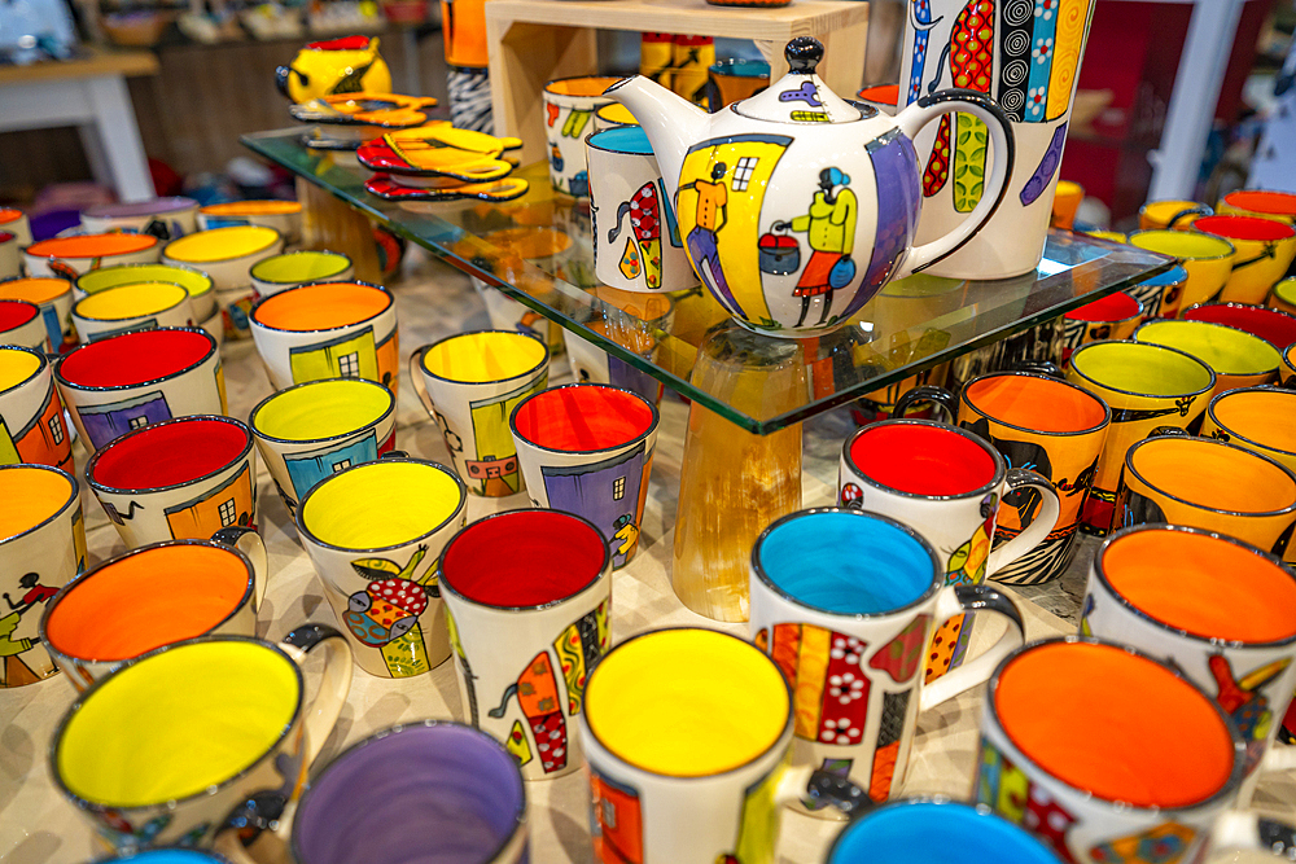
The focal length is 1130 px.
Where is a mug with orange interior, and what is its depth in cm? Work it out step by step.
Pixel: (154, 601)
Endpoints: (43, 643), (266, 560)
Apparent size = √((266 − 43)² + (643 − 560)²) = 238 px
True size ≈ 11.8 cm
Depth = focal length × true size ÷ apparent size = 1130 × 11.8 ÷ 238 = 56.0 cm
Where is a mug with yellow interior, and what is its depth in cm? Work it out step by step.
Pixel: (197, 738)
Endpoints: (62, 795), (350, 671)
Apparent size = √((350 − 62)² + (795 − 671)²) = 314 px
True size ≈ 13.4 cm
Depth = focal length × true size ÷ apparent size = 1130 × 13.4 ÷ 314 = 48.2 cm
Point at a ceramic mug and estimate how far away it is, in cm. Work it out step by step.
Pixel: (861, 635)
Endpoints: (830, 511), (896, 786)
Apparent size = √((896 − 830)² + (786 − 511)²) = 283 px
True size ≈ 12.5 cm
Depth = focal length × true size ÷ apparent size = 1130 × 12.5 ÷ 283 = 49.9 cm
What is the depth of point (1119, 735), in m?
0.471
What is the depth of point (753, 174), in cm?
51.6
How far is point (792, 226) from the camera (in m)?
0.513
